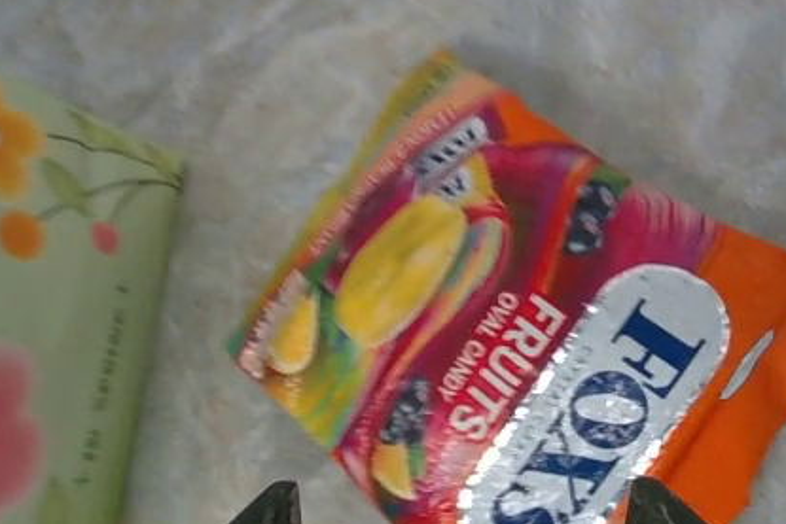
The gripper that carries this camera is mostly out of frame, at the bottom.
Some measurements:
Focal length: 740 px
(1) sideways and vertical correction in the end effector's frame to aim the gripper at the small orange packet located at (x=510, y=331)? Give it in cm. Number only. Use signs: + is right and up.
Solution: 1.4, -3.7
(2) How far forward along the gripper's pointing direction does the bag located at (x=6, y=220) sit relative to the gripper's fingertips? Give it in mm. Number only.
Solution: 148
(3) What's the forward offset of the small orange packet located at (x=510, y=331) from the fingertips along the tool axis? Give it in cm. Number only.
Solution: 10.4
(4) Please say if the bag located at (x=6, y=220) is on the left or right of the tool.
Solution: left
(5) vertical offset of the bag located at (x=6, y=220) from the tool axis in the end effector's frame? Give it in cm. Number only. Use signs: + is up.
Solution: -2.4
